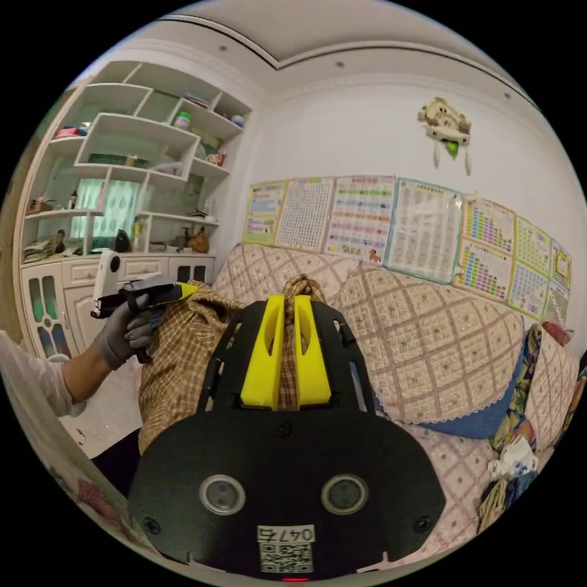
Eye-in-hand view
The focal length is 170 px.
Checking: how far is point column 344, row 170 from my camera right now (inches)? Point column 344, row 170 sits about 46.7 in away.
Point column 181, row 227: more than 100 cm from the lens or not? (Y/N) Y
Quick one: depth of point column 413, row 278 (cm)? It's 81.3 cm away.
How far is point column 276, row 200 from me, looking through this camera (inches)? Point column 276, row 200 sits about 61.8 in away.
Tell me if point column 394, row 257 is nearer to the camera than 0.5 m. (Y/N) N
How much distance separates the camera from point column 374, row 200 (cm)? Close to 111.4 cm.
